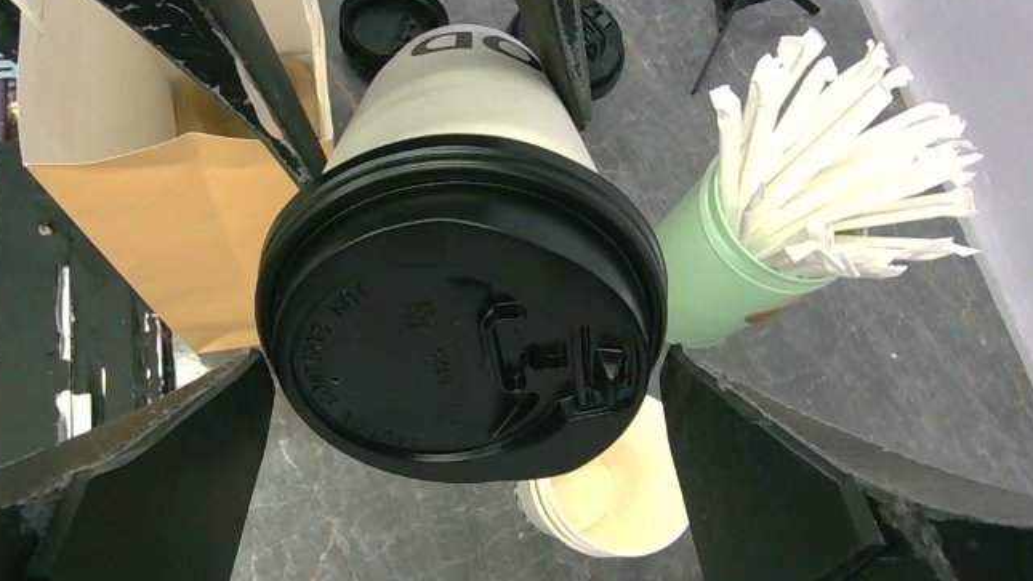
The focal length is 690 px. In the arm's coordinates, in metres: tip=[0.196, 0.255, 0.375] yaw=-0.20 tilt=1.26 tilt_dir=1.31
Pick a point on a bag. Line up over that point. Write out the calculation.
Bag: at (143, 154)
Spot straight below the gripper: (464, 366)
Offset right in the image ≈ -0.108 m
Offset up in the image ≈ 0.103 m
Image right, in the arm's axes = (cos(yaw), sin(yaw)) = (cos(-0.20), sin(-0.20)) = (0.980, -0.199)
Image up, in the arm's axes = (-sin(yaw), cos(yaw)) = (0.199, 0.980)
Move = offset right × image right + offset up × image up = -0.108 × (0.980, -0.199) + 0.103 × (0.199, 0.980) = (-0.085, 0.122) m
New position = tip + move = (0.196, 0.255) + (-0.085, 0.122) = (0.111, 0.377) m
Distance to move = √((-0.085)² + 0.122²) = 0.149 m
Lined up before the move (within 0.02 m)? 0.149 ≥ 0.02, so no
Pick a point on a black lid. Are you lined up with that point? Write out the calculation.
Black lid: at (463, 271)
Spot straight below the gripper: (464, 366)
Offset right in the image ≈ -0.005 m
Offset up in the image ≈ 0.010 m
Image right, in the arm's axes = (cos(yaw), sin(yaw)) = (cos(-0.20), sin(-0.20)) = (0.980, -0.199)
Image up, in the arm's axes = (-sin(yaw), cos(yaw)) = (0.199, 0.980)
Move = offset right × image right + offset up × image up = -0.005 × (0.980, -0.199) + 0.010 × (0.199, 0.980) = (-0.003, 0.011) m
New position = tip + move = (0.196, 0.255) + (-0.003, 0.011) = (0.193, 0.266) m
Distance to move = √((-0.003)² + 0.011²) = 0.011 m
Lined up (within 0.02 m)? 0.011 < 0.02, so yes
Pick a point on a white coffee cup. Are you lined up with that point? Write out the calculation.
White coffee cup: at (609, 509)
Spot straight below the gripper: (464, 366)
Offset right in the image ≈ 0.149 m
Offset up in the image ≈ -0.009 m
Image right, in the arm's axes = (cos(yaw), sin(yaw)) = (cos(-0.20), sin(-0.20)) = (0.980, -0.199)
Image up, in the arm's axes = (-sin(yaw), cos(yaw)) = (0.199, 0.980)
Move = offset right × image right + offset up × image up = 0.149 × (0.980, -0.199) + (-0.009) × (0.199, 0.980) = (0.144, -0.038) m
New position = tip + move = (0.196, 0.255) + (0.144, -0.038) = (0.340, 0.217) m
Distance to move = √(0.144² + (-0.038)²) = 0.149 m
Lined up (within 0.02 m)? 0.149 ≥ 0.02, so no
